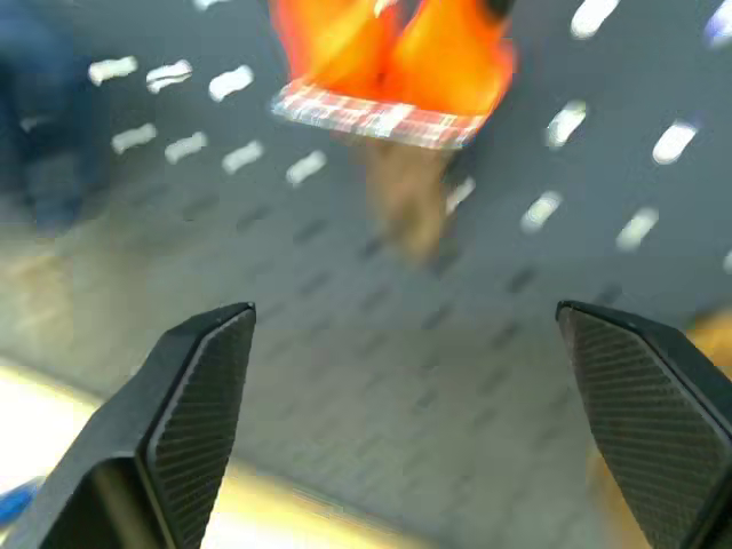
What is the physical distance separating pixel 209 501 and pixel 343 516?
0.615 ft

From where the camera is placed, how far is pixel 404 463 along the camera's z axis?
0.23m

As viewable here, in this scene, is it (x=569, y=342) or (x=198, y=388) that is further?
(x=569, y=342)

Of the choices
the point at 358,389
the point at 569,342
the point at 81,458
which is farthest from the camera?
the point at 358,389

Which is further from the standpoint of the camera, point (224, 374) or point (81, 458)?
point (224, 374)

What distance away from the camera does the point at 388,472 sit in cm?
23.1

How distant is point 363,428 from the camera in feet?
0.74

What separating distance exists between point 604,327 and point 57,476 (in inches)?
3.55

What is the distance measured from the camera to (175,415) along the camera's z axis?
0.207ft

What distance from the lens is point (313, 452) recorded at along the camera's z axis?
23.9cm

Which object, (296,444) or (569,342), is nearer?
(569,342)

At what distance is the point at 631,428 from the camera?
0.256 feet

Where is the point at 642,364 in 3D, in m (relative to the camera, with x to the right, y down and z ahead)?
(0.047, 0.014, 0.074)

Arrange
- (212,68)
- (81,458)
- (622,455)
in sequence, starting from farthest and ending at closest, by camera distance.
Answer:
(212,68) → (622,455) → (81,458)

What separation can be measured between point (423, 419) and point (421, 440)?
1.5 cm

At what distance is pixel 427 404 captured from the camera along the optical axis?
20.2 centimetres

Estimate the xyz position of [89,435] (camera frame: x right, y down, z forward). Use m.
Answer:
(-0.036, 0.021, 0.060)

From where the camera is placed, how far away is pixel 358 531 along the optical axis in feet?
0.76

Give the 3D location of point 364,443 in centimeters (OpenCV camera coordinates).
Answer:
(0.3, 8.4, 22.8)

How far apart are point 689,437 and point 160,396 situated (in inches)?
2.98

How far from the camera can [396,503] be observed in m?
0.23

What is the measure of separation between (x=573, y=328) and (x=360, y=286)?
0.09 metres
